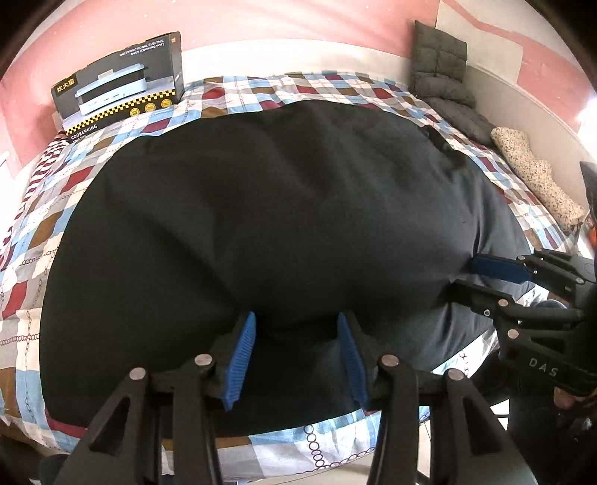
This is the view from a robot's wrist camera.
Let me know the depth of pixel (141, 131).
Options: 201 millimeters | 831 millimeters | 409 millimeters
409 millimeters
What's the z-distance of pixel (340, 138) from the camera?
Options: 394 millimeters | 190 millimeters
190 millimeters
How far does the camera sit from the large black garment at pixel (276, 224)?
Options: 68 millimeters | 139 millimeters | 97 millimeters | 199 millimeters
139 millimeters
Compare the depth of pixel (430, 162) and pixel (479, 278); which is closer to the camera?
Options: pixel (479, 278) | pixel (430, 162)
pixel (479, 278)
Is it the case that pixel (335, 404) is closer to the camera than pixel (455, 235)?
Options: Yes | No
Yes
Depth to pixel (390, 160), please.
Options: 183 millimeters | 121 millimeters
183 millimeters
